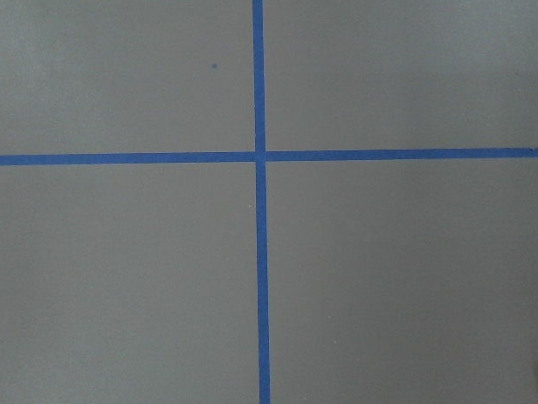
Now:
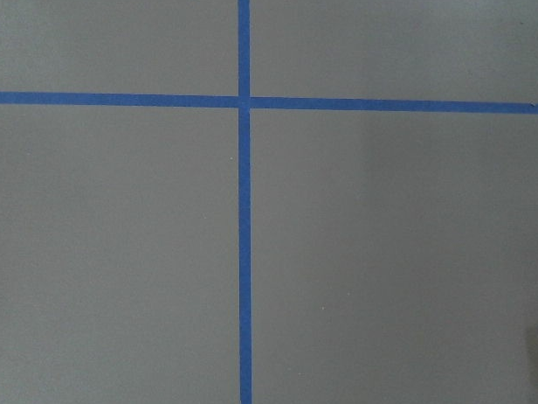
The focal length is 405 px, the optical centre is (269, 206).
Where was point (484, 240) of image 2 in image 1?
[536, 270]
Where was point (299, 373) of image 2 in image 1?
[344, 391]
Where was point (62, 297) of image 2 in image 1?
[127, 306]
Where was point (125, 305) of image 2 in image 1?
[183, 316]
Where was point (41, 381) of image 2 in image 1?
[105, 382]
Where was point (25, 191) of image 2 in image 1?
[98, 208]
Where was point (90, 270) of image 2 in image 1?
[153, 282]
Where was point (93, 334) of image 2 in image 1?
[153, 341]
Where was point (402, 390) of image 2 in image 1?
out of view
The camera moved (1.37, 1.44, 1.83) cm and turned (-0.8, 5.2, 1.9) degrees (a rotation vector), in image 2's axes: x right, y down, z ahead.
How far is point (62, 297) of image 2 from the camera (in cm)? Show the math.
In image 1: (127, 306)
Lens distortion: small
Corrected for the turn = (127, 306) rotated by (0.8, -5.2, -1.9) degrees = (88, 309)
Shift in x = 88 - 62 = 26 px
Pixels from centre = 88 - 269 = -181 px
Depth = (focal length * move right - pixels from centre * move ahead) / shift = (405 * 1.37 - (-181) * 1.83) / 26 = (554.85 - (-331.23)) / 26 = 886.08 / 26 = 34.1 cm
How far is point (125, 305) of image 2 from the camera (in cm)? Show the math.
In image 1: (183, 316)
Lens distortion: small
Corrected for the turn = (183, 316) rotated by (0.8, -5.2, -1.9) degrees = (148, 316)
Shift in x = 148 - 125 = 23 px
Pixels from centre = 148 - 269 = -121 px
Depth = (focal length * move right - pixels from centre * move ahead) / shift = (405 * 1.37 - (-121) * 1.83) / 23 = (554.85 - (-221.43)) / 23 = 776.28 / 23 = 33.8 cm
